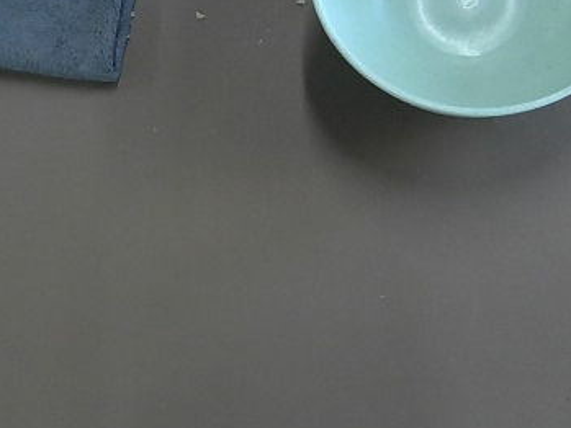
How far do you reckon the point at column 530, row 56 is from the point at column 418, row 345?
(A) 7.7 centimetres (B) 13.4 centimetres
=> B
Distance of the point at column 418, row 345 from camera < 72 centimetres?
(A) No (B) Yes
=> B
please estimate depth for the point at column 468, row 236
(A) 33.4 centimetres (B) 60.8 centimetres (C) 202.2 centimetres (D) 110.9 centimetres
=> A
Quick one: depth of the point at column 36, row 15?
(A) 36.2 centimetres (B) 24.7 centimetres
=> A
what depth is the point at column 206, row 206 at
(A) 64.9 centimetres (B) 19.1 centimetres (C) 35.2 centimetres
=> C
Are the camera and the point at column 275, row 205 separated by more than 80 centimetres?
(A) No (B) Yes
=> A
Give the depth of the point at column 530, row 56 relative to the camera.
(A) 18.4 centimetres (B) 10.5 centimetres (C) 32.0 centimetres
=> C
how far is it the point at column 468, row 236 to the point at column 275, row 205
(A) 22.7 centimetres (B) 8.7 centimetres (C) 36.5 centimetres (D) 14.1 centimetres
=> B
